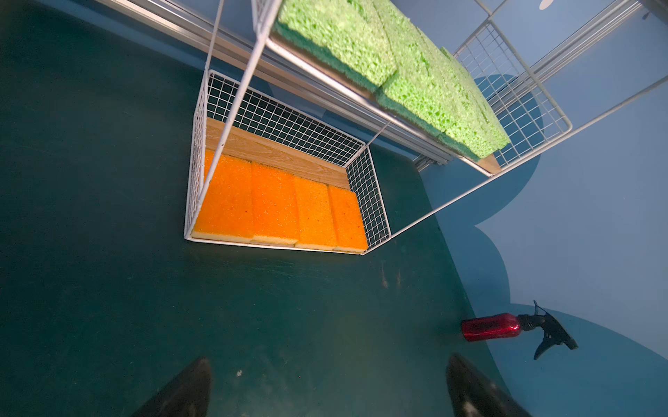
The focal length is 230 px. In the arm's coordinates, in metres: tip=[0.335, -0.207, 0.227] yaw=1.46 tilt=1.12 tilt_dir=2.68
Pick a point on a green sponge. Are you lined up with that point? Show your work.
Green sponge: pixel (335, 29)
Going straight down, the gripper lands at: (208, 376)
Offset right in the picture ~ -0.031 m (as if seen from straight overhead; perspective puts the point's pixel right of the landing spot)
Offset up in the picture ~ 0.120 m
Picture right, in the arm's axes = (cos(yaw), sin(yaw)) = (cos(1.46), sin(1.46)) = (0.111, 0.994)
Picture up, in the arm's axes = (-sin(yaw), cos(yaw)) = (-0.994, 0.111)
Move = offset right * picture right + offset up * picture up = -0.031 * (0.111, 0.994) + 0.120 * (-0.994, 0.111) = (-0.123, -0.017) m
Target = tip + move = (0.335, -0.207) + (-0.123, -0.017) = (0.212, -0.224) m
Length of the move = sqrt((-0.123)**2 + (-0.017)**2) = 0.124 m
Lined up (within 0.02 m)? 0.124 >= 0.02, so no
